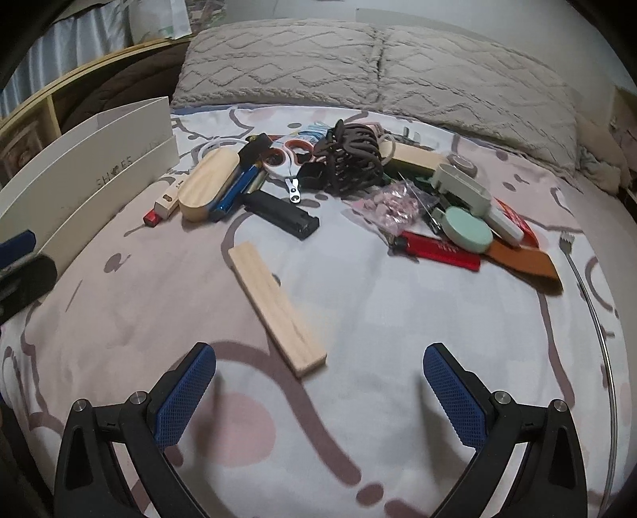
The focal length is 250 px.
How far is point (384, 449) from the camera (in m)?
0.10
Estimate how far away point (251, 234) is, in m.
0.19
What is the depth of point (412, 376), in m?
0.12
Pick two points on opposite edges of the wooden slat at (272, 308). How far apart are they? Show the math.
Physical size: about 1.9 cm
Edges: (260, 316), (288, 299)
Apparent size = sqrt((288 - 260)^2 + (316 - 299)^2) = 33 px
